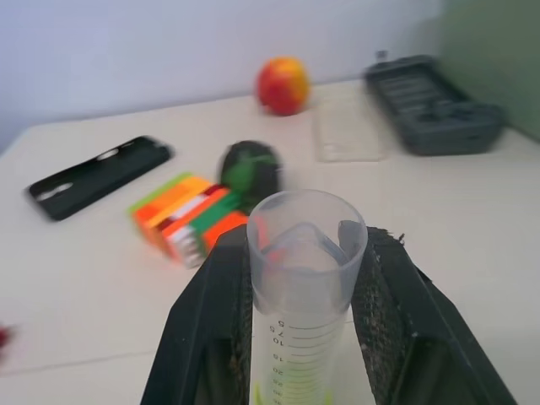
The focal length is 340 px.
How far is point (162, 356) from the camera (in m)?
0.060
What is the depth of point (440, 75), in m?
0.433
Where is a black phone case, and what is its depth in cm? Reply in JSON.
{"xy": [70, 190], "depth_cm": 37.1}
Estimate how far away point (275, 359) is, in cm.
10.0
